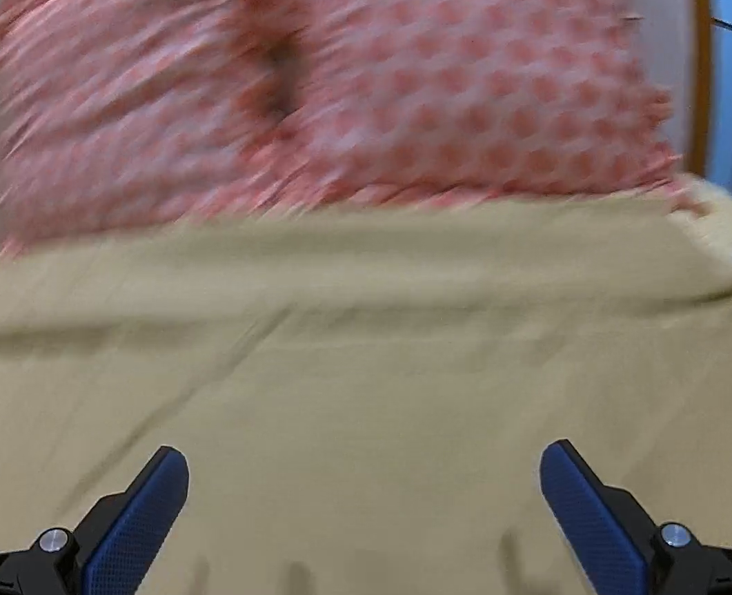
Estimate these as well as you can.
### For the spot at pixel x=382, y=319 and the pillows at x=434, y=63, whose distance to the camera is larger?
The pillows at x=434, y=63.

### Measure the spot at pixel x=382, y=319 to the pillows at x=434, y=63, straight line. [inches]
10.3in.

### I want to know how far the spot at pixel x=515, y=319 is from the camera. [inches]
9.7in.

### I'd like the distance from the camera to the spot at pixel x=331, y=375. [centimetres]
22.2cm.

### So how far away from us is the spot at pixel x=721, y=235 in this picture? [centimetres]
31.0cm.

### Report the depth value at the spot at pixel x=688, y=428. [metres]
0.154m.

